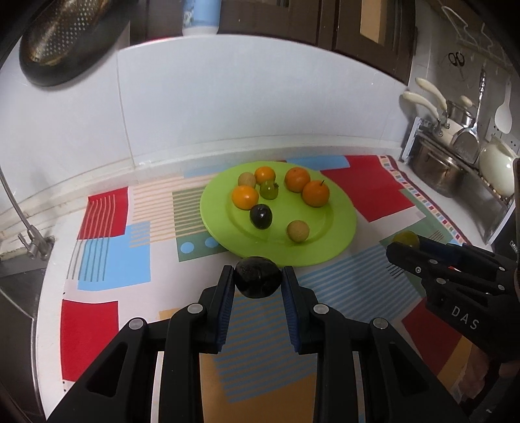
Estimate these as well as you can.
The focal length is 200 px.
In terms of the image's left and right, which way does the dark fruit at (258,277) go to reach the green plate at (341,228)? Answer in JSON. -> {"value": "right"}
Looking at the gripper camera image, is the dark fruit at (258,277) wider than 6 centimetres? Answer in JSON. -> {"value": false}
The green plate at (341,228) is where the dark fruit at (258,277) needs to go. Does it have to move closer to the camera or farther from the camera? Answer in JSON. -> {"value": "farther"}
